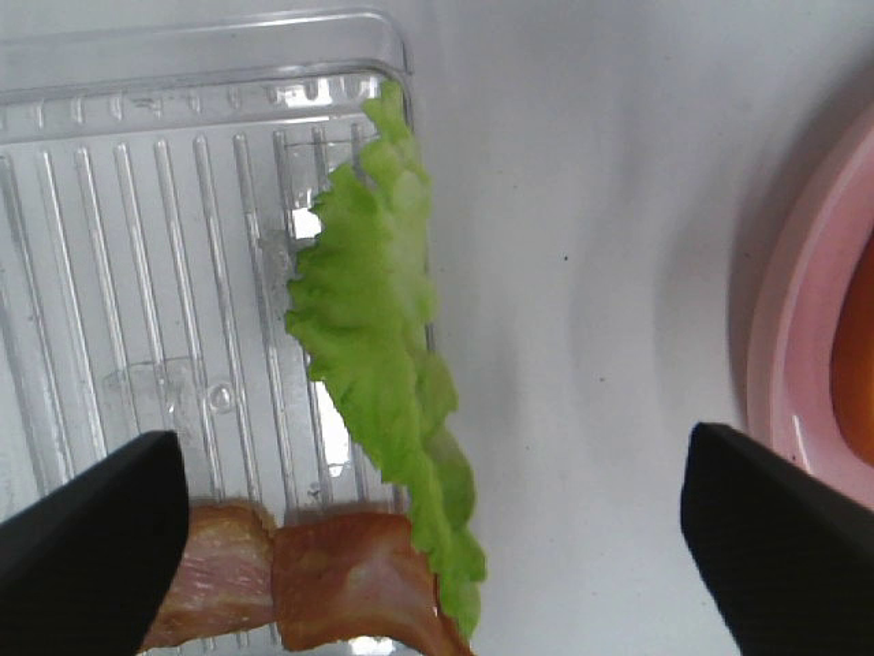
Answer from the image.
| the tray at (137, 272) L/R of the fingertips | left |
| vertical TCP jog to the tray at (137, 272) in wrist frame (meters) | 0.009 up |
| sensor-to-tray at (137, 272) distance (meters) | 0.199 |
